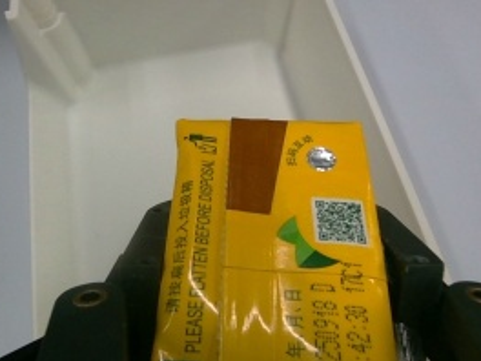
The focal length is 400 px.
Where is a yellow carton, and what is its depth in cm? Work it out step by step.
Pixel: (270, 274)
Opposite edges: (163, 278), (387, 278)
Apparent span = 387 - 163 = 224 px
Actual span: about 4.3 cm
Depth = focal length * actual span / apparent span = 400 * 4.3 / 224 = 7.7 cm
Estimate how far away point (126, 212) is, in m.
0.27
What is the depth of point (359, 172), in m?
0.09
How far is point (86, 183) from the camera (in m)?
0.28
